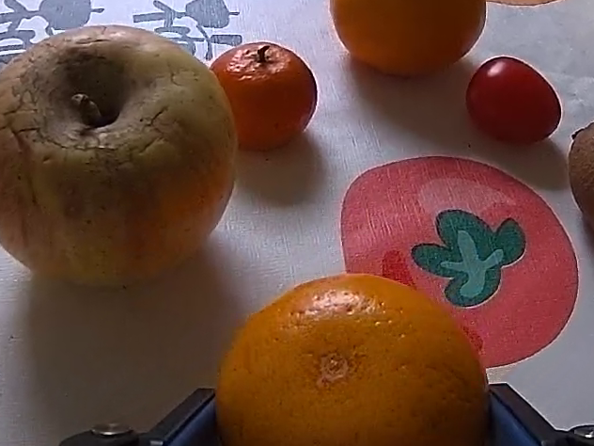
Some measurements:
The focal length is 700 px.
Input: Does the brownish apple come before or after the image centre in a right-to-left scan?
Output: after
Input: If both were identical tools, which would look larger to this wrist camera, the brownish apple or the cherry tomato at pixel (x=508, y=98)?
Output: the brownish apple
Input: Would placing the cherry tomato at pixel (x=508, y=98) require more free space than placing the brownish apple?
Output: no
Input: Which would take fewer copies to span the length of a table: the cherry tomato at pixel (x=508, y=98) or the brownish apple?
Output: the brownish apple
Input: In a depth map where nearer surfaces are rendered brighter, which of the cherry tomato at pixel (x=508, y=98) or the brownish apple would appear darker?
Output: the cherry tomato
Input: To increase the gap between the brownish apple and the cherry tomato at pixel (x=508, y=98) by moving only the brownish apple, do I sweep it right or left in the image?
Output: left
